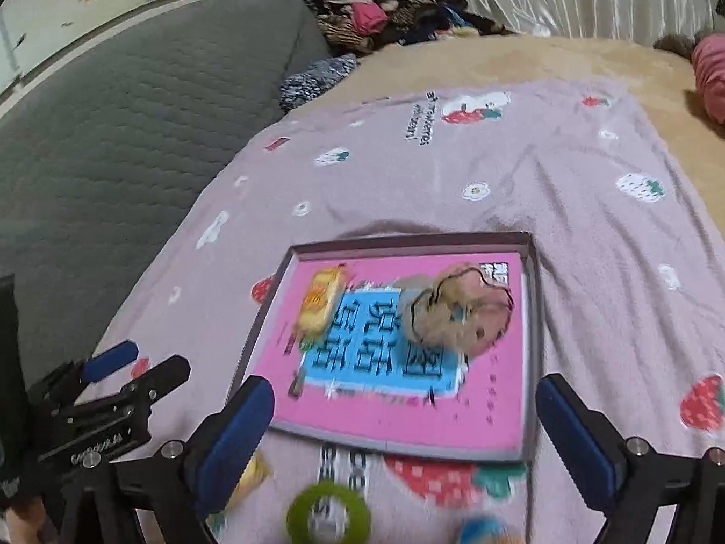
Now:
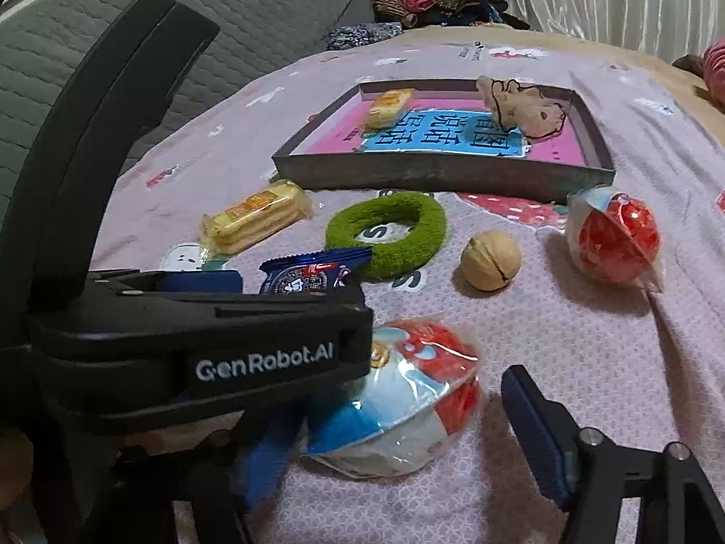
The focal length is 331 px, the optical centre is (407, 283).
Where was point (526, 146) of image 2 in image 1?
[462, 368]
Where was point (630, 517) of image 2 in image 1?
out of view
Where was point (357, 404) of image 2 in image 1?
out of view
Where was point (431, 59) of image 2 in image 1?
[376, 148]
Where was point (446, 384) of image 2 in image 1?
out of view
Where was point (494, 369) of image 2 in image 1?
out of view
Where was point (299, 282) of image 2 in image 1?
out of view
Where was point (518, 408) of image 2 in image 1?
out of view
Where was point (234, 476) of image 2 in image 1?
on the gripper
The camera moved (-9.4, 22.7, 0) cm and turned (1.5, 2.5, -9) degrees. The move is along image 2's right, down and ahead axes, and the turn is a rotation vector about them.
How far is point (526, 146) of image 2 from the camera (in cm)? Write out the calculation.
Same point in image 1: (462, 368)
Lens distortion: too large to triangulate
Estimated depth ≈ 29.1 cm
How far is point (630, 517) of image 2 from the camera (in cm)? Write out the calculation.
Same point in image 1: out of view, so can't triangulate
Estimated depth ≈ 8.3 cm
